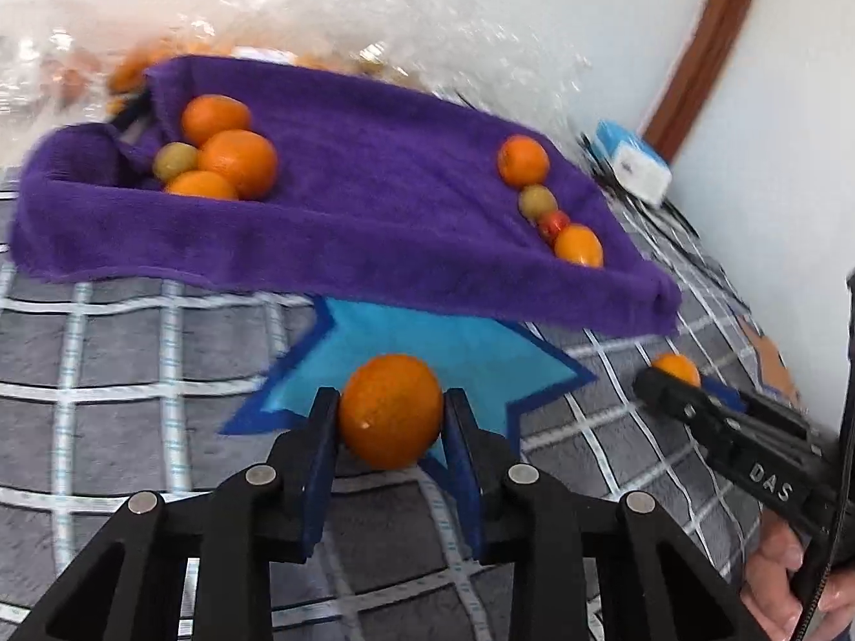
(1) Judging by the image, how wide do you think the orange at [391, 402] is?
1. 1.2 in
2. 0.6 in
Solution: 1
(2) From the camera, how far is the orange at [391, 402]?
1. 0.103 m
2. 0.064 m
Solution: 1
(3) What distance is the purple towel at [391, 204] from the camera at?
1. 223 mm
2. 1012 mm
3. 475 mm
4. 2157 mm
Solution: 1
